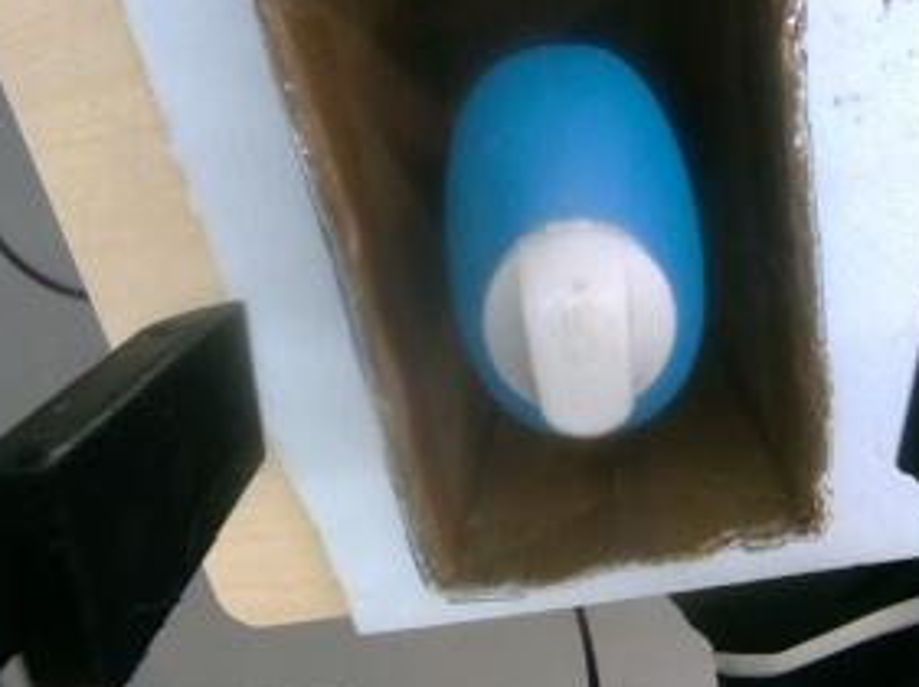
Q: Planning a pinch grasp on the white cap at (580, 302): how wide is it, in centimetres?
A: Roughly 3.2 centimetres.
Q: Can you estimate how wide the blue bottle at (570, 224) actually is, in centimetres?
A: Roughly 5.1 centimetres.
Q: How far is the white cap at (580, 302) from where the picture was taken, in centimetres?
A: Roughly 11.1 centimetres.
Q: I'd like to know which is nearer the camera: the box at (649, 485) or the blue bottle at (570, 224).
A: The blue bottle.
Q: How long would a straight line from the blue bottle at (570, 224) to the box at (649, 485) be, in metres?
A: Roughly 0.098 metres.
